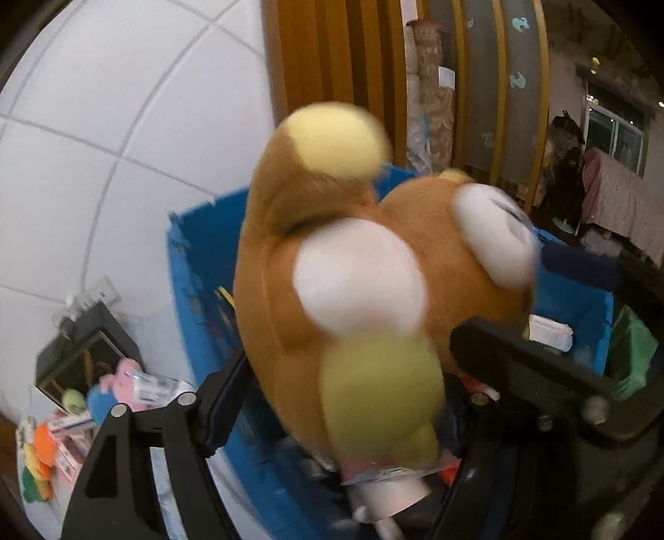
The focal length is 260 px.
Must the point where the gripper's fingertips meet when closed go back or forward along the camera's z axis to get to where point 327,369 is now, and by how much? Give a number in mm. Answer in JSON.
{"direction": "back", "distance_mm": 62}

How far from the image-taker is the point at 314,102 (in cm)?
56.1

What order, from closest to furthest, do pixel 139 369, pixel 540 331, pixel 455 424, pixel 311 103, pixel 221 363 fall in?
pixel 455 424 → pixel 221 363 → pixel 540 331 → pixel 139 369 → pixel 311 103

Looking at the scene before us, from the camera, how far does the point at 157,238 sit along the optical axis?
22.06 inches

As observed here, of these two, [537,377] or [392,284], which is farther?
[392,284]

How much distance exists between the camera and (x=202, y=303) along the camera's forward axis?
0.209 metres

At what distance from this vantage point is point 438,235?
79 millimetres

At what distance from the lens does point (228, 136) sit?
566 mm

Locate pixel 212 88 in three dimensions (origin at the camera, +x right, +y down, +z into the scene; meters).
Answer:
(-0.299, -0.487, 0.460)

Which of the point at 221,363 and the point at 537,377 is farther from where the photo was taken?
the point at 221,363

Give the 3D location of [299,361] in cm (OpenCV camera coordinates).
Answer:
(-0.9, 2.4, 7.3)

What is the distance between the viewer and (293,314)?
2.82 inches

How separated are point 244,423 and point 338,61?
76.0 centimetres

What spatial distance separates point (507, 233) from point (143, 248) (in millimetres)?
732

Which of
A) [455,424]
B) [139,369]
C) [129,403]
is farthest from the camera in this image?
[139,369]

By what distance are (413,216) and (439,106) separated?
42.31 inches

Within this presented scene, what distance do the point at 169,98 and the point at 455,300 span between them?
0.695 m

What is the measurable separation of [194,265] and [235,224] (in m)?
0.169

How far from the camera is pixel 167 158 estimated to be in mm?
483

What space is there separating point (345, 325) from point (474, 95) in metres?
1.355

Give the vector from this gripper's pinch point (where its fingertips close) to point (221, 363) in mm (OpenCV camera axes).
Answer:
(-75, 23, 29)

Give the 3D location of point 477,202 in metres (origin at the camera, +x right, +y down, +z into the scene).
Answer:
(0.048, -0.026, 0.071)

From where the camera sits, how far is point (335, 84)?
0.532 m

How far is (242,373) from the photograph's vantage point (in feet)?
0.299

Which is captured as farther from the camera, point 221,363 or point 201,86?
point 201,86

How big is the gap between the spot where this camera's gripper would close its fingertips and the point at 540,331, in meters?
0.304

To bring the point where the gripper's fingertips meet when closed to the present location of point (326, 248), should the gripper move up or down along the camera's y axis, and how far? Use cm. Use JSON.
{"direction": "up", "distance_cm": 4.4}
